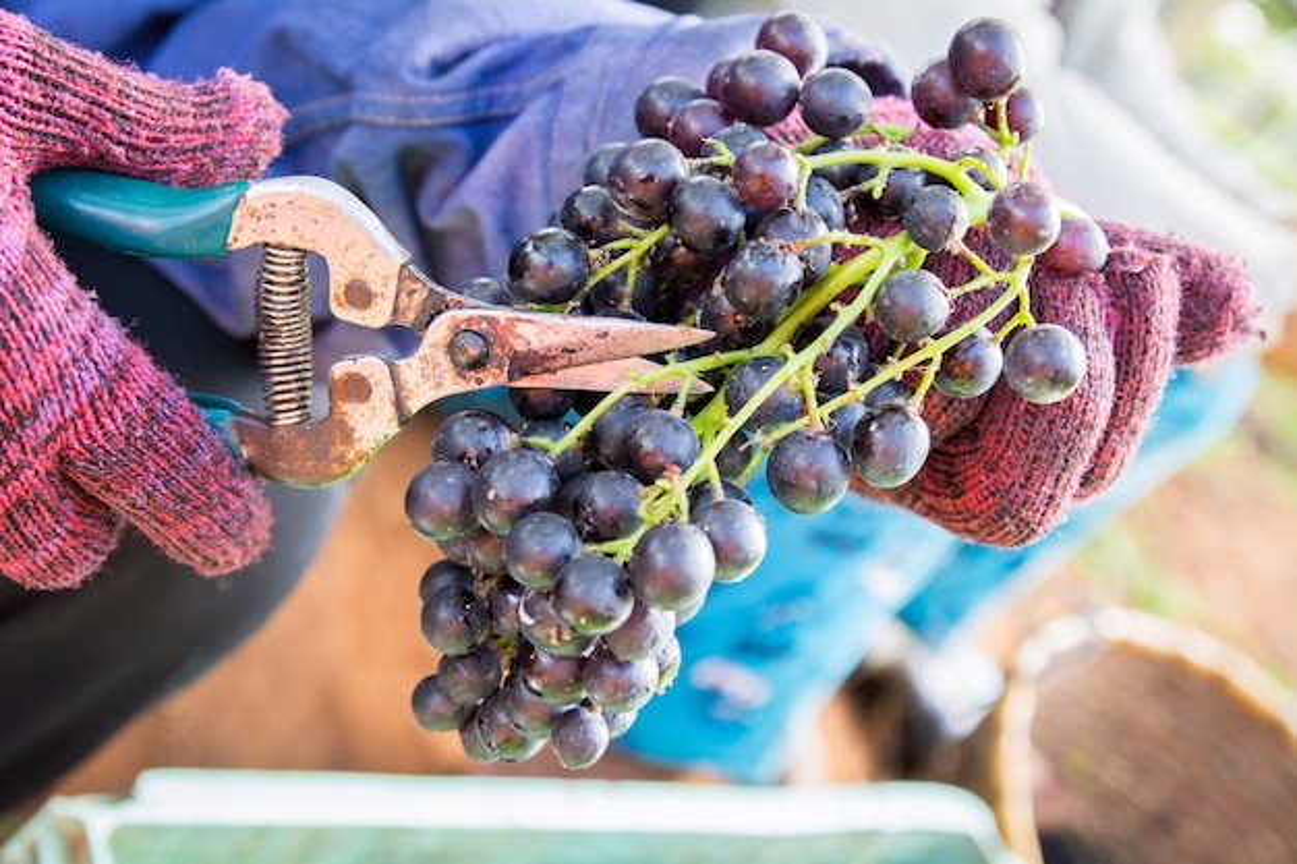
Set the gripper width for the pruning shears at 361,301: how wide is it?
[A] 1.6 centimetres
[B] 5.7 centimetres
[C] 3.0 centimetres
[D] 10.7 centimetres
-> [B]
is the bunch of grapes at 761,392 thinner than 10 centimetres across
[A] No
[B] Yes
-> [B]
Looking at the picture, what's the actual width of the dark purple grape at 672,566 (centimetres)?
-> 1.6 centimetres
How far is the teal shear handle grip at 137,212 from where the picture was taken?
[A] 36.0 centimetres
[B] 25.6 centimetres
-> [A]
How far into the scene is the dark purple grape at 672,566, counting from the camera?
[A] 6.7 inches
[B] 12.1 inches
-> [B]
